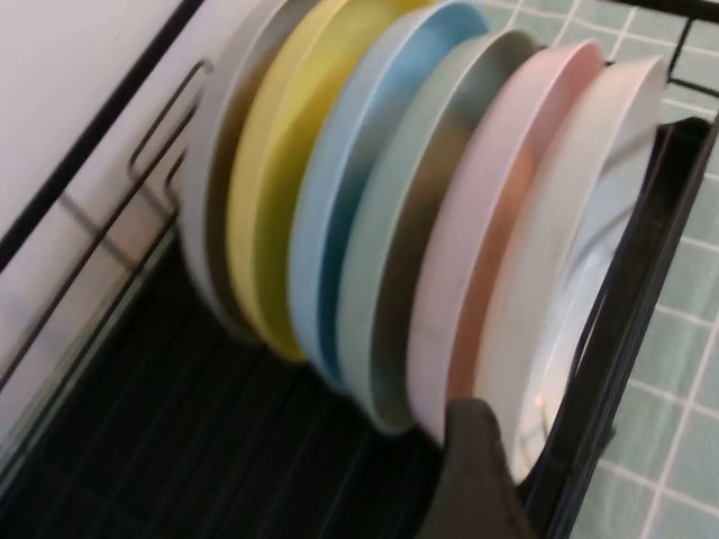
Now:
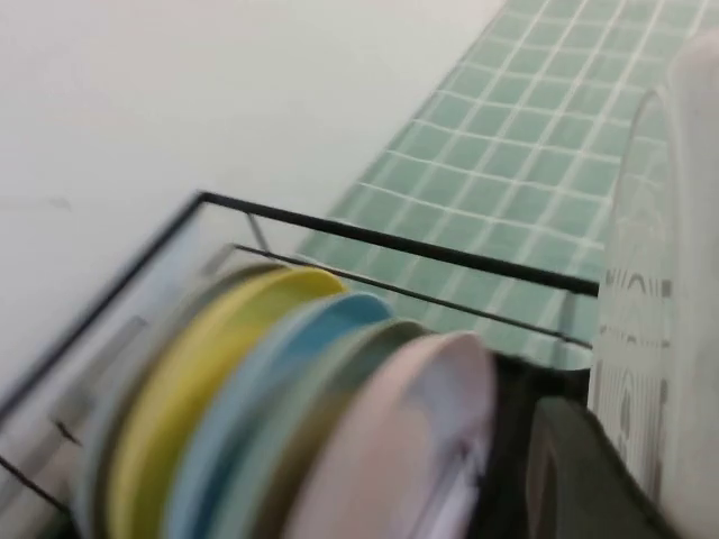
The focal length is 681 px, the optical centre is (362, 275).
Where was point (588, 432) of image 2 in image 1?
on the gripper
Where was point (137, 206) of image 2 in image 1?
out of view
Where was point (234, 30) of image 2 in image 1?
out of view
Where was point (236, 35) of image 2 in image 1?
out of view
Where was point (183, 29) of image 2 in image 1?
out of view
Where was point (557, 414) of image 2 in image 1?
on the gripper
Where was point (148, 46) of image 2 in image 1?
out of view
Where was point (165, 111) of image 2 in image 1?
out of view
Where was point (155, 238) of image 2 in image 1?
out of view
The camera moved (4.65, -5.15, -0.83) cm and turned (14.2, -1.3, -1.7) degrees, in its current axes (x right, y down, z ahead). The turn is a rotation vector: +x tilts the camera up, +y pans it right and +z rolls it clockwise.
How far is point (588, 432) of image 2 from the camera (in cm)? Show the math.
In image 1: it moves with the camera, so can't triangulate
Depth by eye ≈ 9.9 cm
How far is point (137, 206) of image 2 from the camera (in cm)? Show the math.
In image 1: out of view, so can't triangulate
Depth by eye ≈ 48.8 cm
